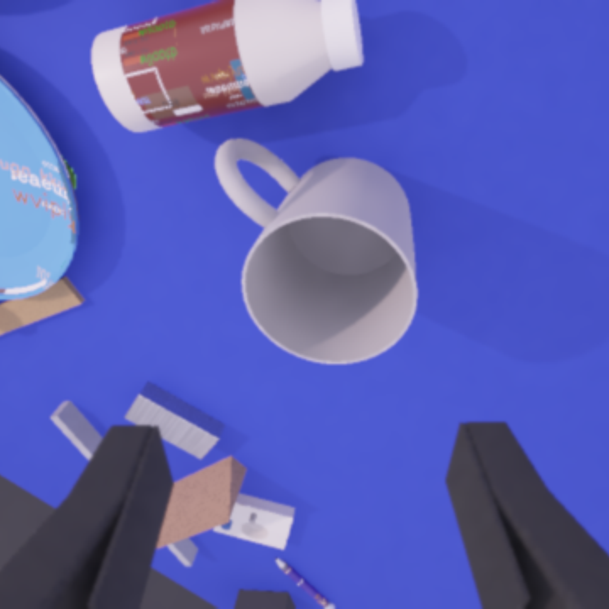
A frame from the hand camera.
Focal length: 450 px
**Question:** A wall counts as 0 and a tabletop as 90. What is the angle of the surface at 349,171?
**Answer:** Approx. 2 degrees.

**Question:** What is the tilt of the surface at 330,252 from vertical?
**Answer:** Approx. 90 degrees.

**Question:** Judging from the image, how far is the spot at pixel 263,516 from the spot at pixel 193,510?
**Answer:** Approx. 7 centimeters.

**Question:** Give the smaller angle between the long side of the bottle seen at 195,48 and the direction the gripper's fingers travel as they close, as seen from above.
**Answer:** Approx. 12 degrees.

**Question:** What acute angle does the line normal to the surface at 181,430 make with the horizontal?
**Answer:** Approx. 89 degrees.

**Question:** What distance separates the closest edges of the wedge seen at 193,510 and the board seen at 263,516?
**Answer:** Approx. 1 centimeter.

